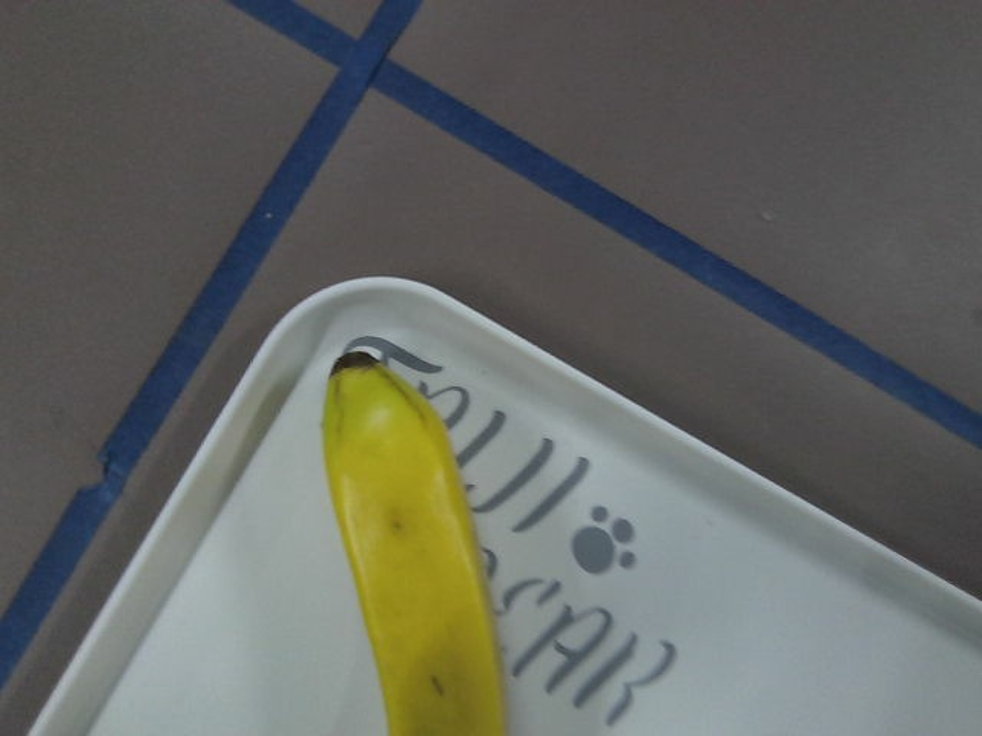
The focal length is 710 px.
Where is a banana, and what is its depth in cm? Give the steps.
Location: (393, 476)
Edges: (350, 562), (473, 532)
Size in pixels = sqrt((473 - 350)^2 + (562 - 532)^2) = 127 px
Actual size: about 3.4 cm
Depth = focal length * actual size / size in pixels = 710 * 3.4 / 127 = 19.0 cm
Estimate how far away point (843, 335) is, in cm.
24.4
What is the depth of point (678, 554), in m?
0.23
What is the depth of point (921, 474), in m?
0.25
